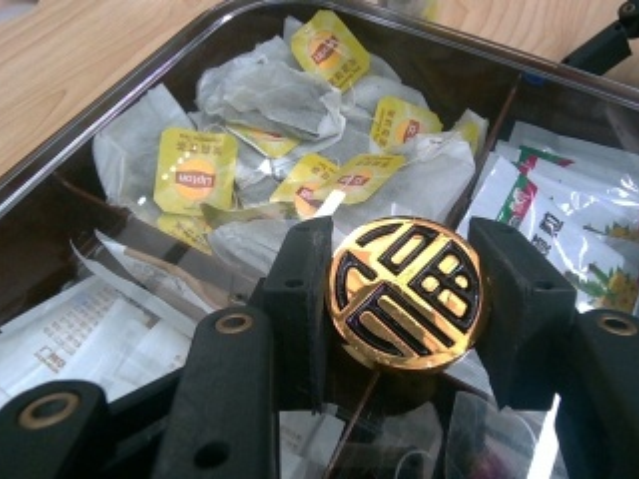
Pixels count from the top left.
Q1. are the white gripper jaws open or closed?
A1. The jaws are black, not white.

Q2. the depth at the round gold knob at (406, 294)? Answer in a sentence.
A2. The camera's distance to the round gold knob at (406, 294) comes out to 7.6 cm.

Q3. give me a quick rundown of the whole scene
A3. A gripper is over a dark divided box with a clear lid, with its jaws on either side of a round gold knob. Under the lid are tea bags with yellow Lipton tags and various packets. The box sits on a light wood-grain surface.

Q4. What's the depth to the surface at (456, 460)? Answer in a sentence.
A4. The surface at (456, 460) lies at roughly 10.5 cm from the camera.

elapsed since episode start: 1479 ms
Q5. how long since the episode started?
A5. 1479 ms

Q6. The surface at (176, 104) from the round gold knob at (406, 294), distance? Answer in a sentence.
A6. The round gold knob at (406, 294) lies at a distance from the surface at (176, 104) of about 13.0 cm.

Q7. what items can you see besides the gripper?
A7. A divided box with a clear lid, a gold knob with a black character design, tea bags with yellow Lipton tags, and white packets.

